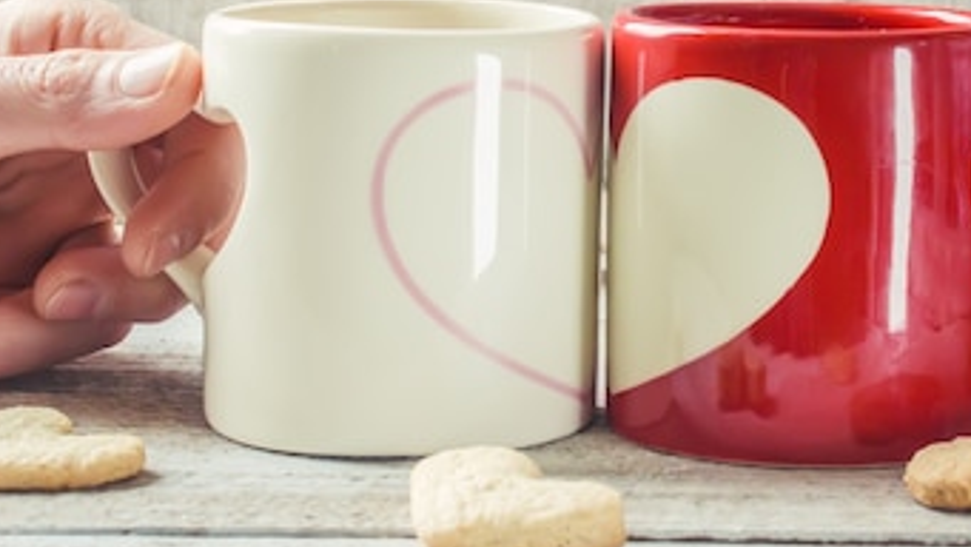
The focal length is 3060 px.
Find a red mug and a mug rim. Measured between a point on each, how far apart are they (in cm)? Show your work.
Red mug: pixel (818, 229), depth ≈ 61.1 cm
Mug rim: pixel (807, 18), depth ≈ 68.1 cm
Gap in the image plane ≈ 4.5 cm
Depth gap = 68.1 - 61.1 = 7.0 cm
Distance = sqrt(gap in the image plane^2 + depth gap^2) = sqrt(4.5^2 + 7.0^2) = 8.3 cm
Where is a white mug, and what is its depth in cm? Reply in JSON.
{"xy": [400, 226], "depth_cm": 61.5}
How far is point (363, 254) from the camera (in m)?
0.616
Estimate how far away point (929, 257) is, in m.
0.620
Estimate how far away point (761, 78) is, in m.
0.610
